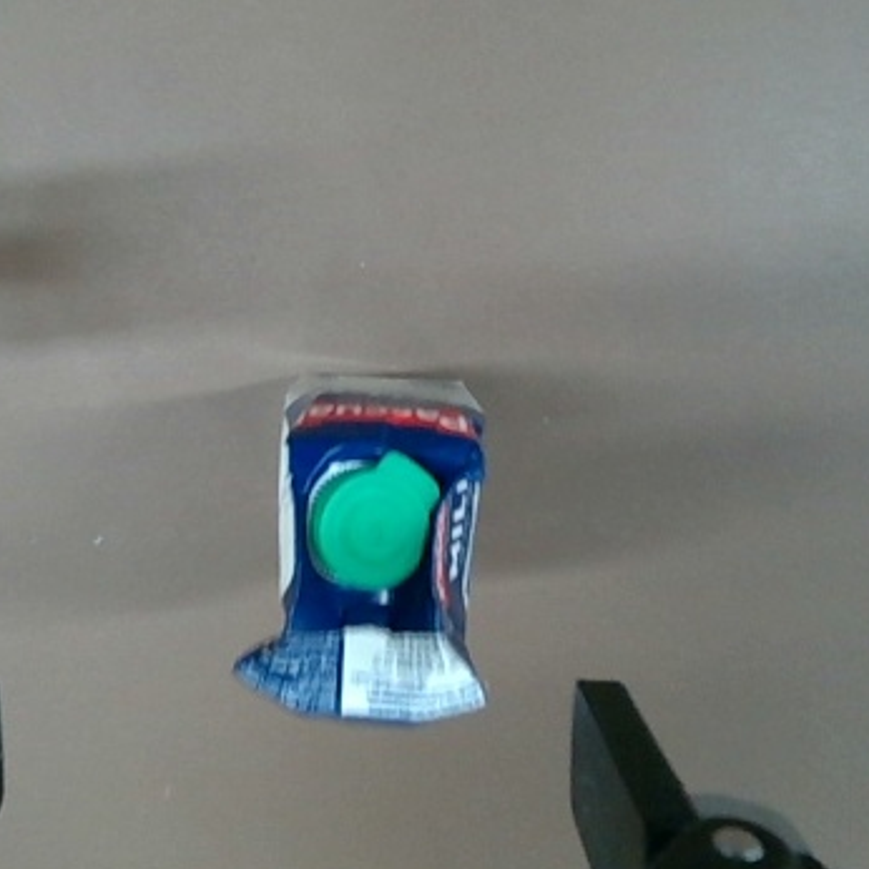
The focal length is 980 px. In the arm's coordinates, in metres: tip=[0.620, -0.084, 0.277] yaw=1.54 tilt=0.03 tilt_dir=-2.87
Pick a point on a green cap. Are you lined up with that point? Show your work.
Green cap: at (370, 511)
Going straight down, the gripper lands at: (312, 584)
Error right in the picture ~ 0.015 m
Error up in the picture ~ 0.020 m
Picture right, in the arm's axes = (cos(yaw), sin(yaw)) = (cos(1.54), sin(1.54)) = (0.031, 1.000)
Picture up, in the arm's axes = (-sin(yaw), cos(yaw)) = (-1.000, 0.031)
Move = error right * picture right + error up * picture up = 0.015 * (0.031, 1.000) + 0.020 * (-1.000, 0.031) = (-0.020, 0.016) m
Target = tip + move = (0.620, -0.084) + (-0.020, 0.016) = (0.600, -0.068) m
Distance to move = sqrt((-0.020)**2 + 0.016**2) = 0.026 m
Lined up (within 0.02 m)? 0.026 >= 0.02, so no
